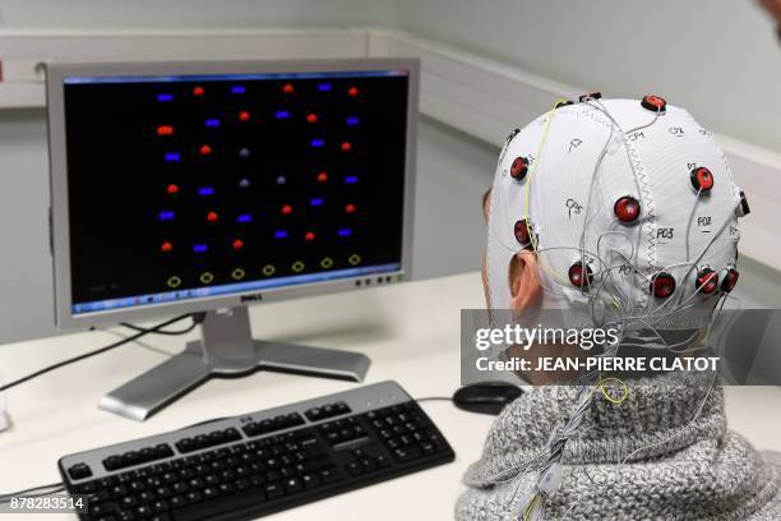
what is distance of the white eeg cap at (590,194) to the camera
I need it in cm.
121.4 cm.
